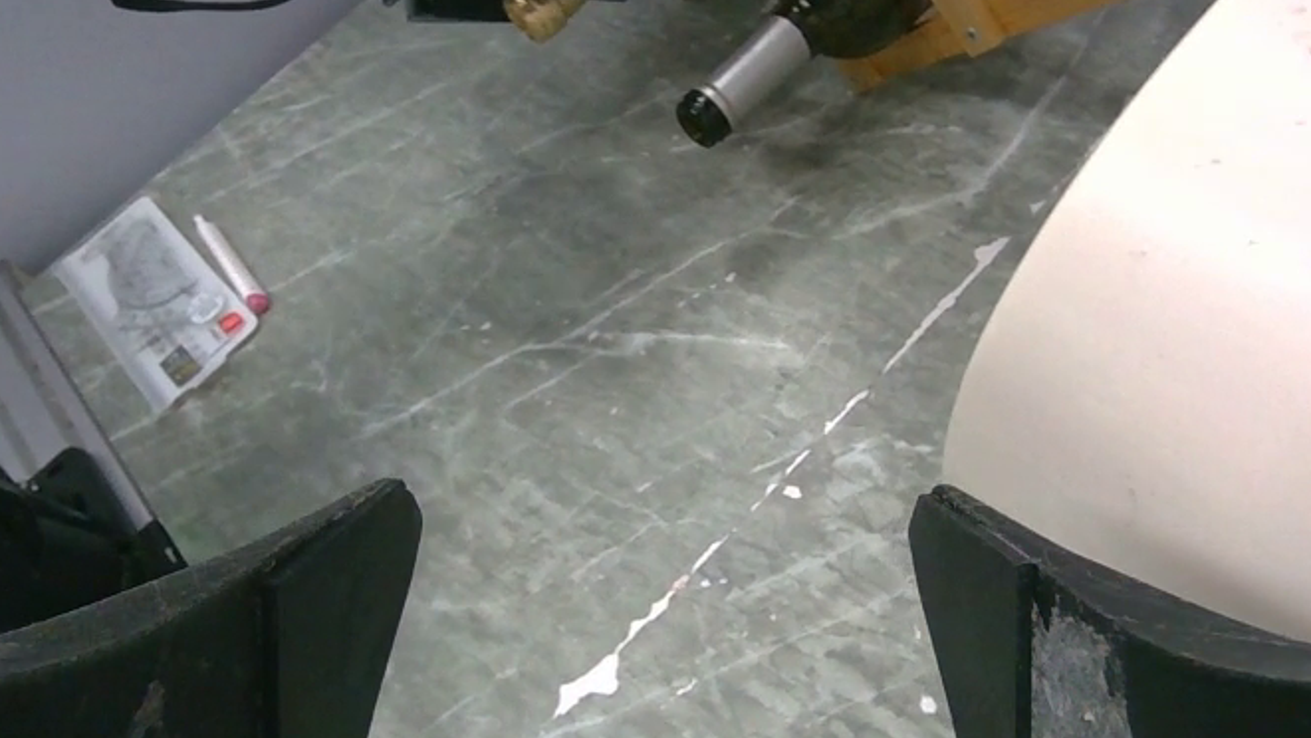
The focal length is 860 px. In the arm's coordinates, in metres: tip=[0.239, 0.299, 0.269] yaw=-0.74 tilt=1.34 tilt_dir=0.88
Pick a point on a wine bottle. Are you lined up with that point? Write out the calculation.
Wine bottle: pixel (536, 12)
Where the gripper would land if it went straight down: (811, 702)
Gap right in the image: about -0.098 m
Gap up in the image: about 0.296 m
Image right, in the arm's axes = (cos(yaw), sin(yaw)) = (cos(-0.74), sin(-0.74)) = (0.738, -0.674)
Image up, in the arm's axes = (-sin(yaw), cos(yaw)) = (0.674, 0.738)
Move = gap right * image right + gap up * image up = -0.098 * (0.738, -0.674) + 0.296 * (0.674, 0.738) = (0.127, 0.284) m
Goal = tip + move = (0.239, 0.299) + (0.127, 0.284) = (0.366, 0.583) m
Distance to move = sqrt(0.127^2 + 0.284^2) = 0.311 m
Lined up (within 0.02 m)? 0.311 >= 0.02, so no
